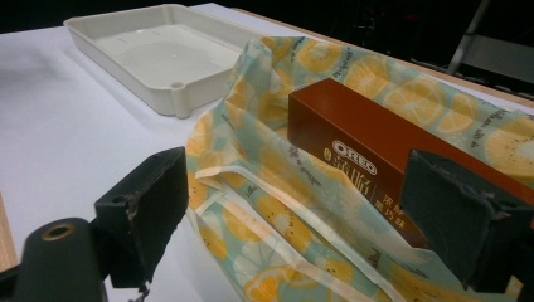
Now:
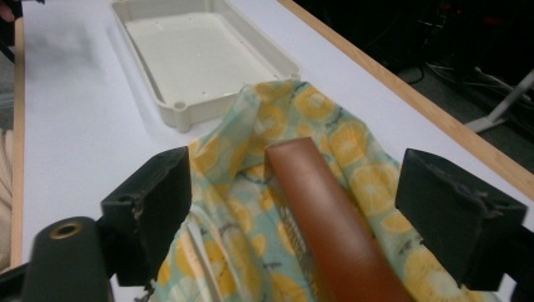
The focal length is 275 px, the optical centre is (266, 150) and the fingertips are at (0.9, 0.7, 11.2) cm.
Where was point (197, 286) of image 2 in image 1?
[266, 246]
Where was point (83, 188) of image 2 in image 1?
[83, 188]
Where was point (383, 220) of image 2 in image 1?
[438, 127]
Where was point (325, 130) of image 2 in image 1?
[335, 78]
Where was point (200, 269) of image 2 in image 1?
[263, 228]
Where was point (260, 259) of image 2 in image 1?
[323, 200]
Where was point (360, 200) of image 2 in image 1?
[405, 118]
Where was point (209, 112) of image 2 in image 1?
[207, 95]
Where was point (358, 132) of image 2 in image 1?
[373, 65]
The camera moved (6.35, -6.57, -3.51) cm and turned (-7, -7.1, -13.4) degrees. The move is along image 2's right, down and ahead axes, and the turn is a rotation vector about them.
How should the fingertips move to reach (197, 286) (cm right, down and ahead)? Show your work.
Match in image 1: (266, 246)
Lens distortion: small
Corrected for the turn = (266, 246) rotated by (7, 7.1, 13.4) degrees = (282, 212)
Disparity in x = 282 − 197 = 85 px
Pixels from centre = 282 − 266 = 16 px
Depth = (focal length × move right − pixels from centre × move ahead) / disparity = (275 × 6.35 − 16 × (-3.51)) / 85 = (1746.25 − (-56.16)) / 85 = 1802.41 / 85 = 21.2 cm
Right of the camera = (x − centre x) × depth / focal length = (197 − 266) × 21.2 / 275 = -5.3 cm
Down from the camera = (y − centre y) × depth / focal length = (286 − 150) × 21.2 / 275 = 10.5 cm
From the fingertips = (right, down, depth) − fingertips = (-5.3, 10.5, 21.2) − (0.9, 0.7, 11.2) = (-6.2, 9.8, 10.0) cm
Between the fingers? no
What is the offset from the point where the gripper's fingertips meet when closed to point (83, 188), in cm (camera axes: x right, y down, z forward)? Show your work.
Match in image 1: (83, 188)
Lens distortion: small
Corrected for the turn = (83, 188) rotated by (7, 7.1, 13.4) degrees = (129, 116)
Disparity in y = 116 − 188 = -72 px
Pixels from centre = 116 − 150 = -34 px
Depth = (focal length × move down − pixels from centre × move ahead) / disparity = (275 × (-6.57) − (-34) × (-3.51)) / (-72) = (-1806.75 − 119.34) / (-72) = -1926.09 / (-72) = 26.8 cm
Right of the camera ≈ -18.0 cm
Down from the camera ≈ 3.7 cm
From the fingertips = (right, down, depth) − fingertips = (-18.0, 3.7, 26.8) − (0.9, 0.7, 11.2) = (-18.9, 3.0, 15.6) cm
Between the fingers? no
